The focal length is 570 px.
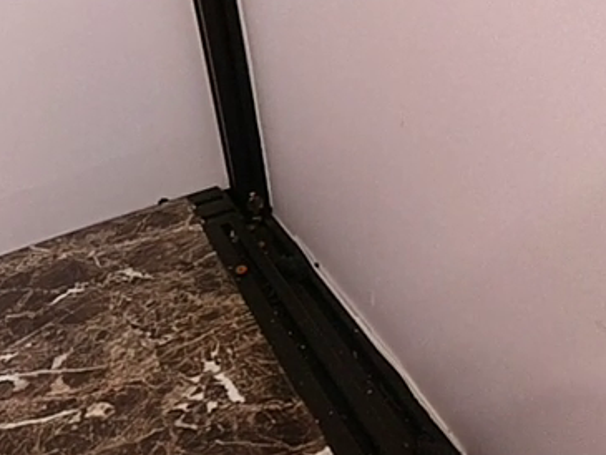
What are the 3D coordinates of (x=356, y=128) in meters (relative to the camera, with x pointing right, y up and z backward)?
(0.031, 0.057, -0.326)

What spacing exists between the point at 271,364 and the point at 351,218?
0.372 feet

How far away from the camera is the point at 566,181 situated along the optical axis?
7.11 inches

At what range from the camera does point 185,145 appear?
0.513 m

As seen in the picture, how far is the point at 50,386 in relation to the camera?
1.006ft

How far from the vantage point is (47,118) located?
0.447 m

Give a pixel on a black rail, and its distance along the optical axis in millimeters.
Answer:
[351,384], 311 millimeters

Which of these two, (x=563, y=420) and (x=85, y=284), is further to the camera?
(x=85, y=284)

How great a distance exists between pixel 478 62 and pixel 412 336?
0.176 m

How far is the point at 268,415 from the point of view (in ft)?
0.916

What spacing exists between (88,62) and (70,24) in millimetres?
37

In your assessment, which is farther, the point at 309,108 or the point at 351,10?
the point at 309,108

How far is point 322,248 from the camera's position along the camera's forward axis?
0.437 m

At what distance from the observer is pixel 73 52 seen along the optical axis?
0.433 m

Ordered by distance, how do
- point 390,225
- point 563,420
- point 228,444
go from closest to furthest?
point 563,420 → point 228,444 → point 390,225

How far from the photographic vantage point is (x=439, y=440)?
0.288 m

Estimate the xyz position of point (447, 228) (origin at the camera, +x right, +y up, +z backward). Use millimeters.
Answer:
(68, 0, -265)

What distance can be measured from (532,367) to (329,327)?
0.574ft
